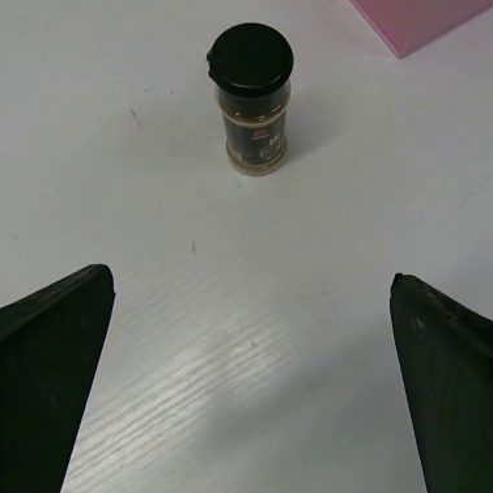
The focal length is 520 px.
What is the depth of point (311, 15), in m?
0.372
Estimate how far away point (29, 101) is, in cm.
35.3
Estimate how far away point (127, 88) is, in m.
0.355
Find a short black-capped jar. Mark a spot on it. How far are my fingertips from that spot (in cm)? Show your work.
Where the fingertips would meet: at (248, 282), depth ≈ 14.9 cm
Short black-capped jar: at (250, 56), depth ≈ 24.4 cm
Ahead = object depth - fingertip depth = 24.4 - 14.9 = 9.5 cm
Right of the fingertips ≈ -0.3 cm
Down from the fingertips ≈ -9.6 cm
Distance = √(ahead² + right² + down²) = √(9.5² + (-0.3)² + (-9.6)²) = 13.5 cm
